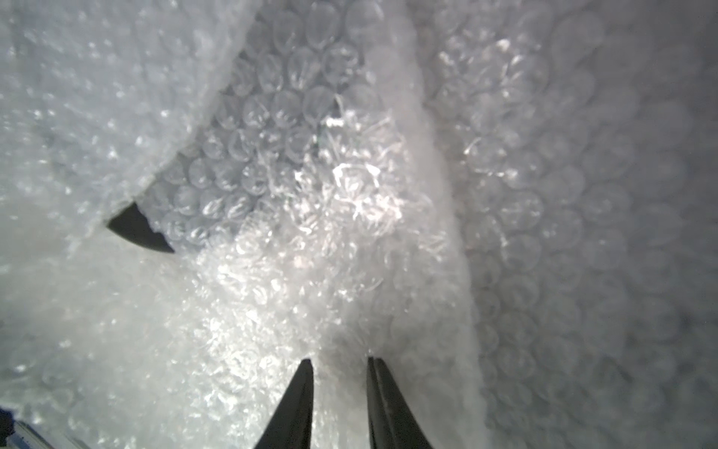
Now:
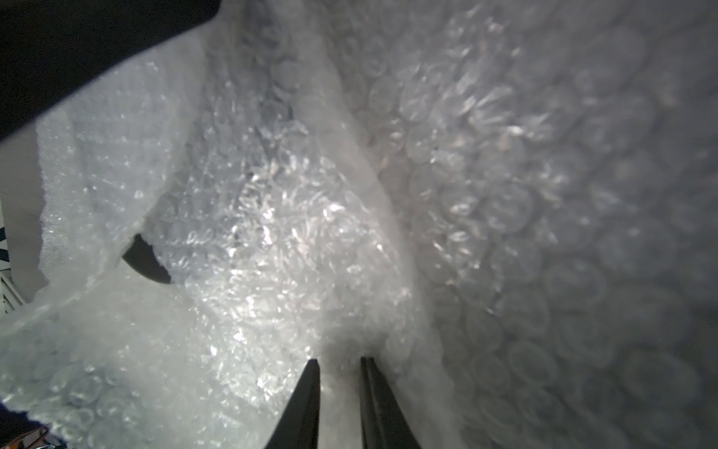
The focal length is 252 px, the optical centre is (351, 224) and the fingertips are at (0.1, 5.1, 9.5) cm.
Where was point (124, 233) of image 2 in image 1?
[124, 189]
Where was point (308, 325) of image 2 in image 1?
[334, 315]
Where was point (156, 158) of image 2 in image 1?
[172, 98]
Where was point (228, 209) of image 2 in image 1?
[259, 177]
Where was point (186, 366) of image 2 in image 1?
[176, 339]
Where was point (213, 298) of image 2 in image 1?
[232, 276]
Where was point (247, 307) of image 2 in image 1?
[269, 289]
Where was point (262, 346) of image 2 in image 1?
[274, 329]
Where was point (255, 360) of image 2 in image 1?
[263, 341]
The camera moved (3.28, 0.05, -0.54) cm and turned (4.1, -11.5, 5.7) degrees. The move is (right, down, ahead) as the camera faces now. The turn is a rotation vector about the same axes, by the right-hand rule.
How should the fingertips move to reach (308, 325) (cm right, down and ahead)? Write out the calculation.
Same point in image 1: (334, 315)
Lens distortion: small
With the camera's turn undone = (334, 315) rotated by (-4.1, 11.5, -5.7) degrees = (395, 336)
Shift in x = 395 − 308 = 87 px
Pixels from centre = 395 − 351 = 44 px
Depth = (focal length × move right − pixels from centre × move ahead) / shift = (252 × 3.28 − 44 × (-0.54)) / 87 = (826.56 − (-23.76)) / 87 = 850.32 / 87 = 9.8 cm
Right of the camera ≈ -1.7 cm
Down from the camera ≈ 3.6 cm
From the fingertips = (right, down, depth) − fingertips = (-1.7, 3.6, 9.8) − (0.1, 5.1, 9.5) = (-1.8, -1.5, 0.3) cm
Between the fingers? maybe
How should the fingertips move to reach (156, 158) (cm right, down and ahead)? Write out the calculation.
Same point in image 1: (172, 98)
Lens distortion: small
With the camera's turn undone = (172, 98) rotated by (-4.1, 11.5, -5.7) degrees = (234, 146)
Shift in x = 234 − 156 = 78 px
Pixels from centre = 234 − 351 = -117 px
Depth = (focal length × move right − pixels from centre × move ahead) / shift = (252 × 3.28 − (-117) × (-0.54)) / 78 = (826.56 − 63.18) / 78 = 763.38 / 78 = 9.8 cm
Right of the camera ≈ -7.6 cm
Down from the camera ≈ -2.4 cm
From the fingertips = (right, down, depth) − fingertips = (-7.6, -2.4, 9.8) − (0.1, 5.1, 9.5) = (-7.7, -7.5, 0.3) cm
Between the fingers? no
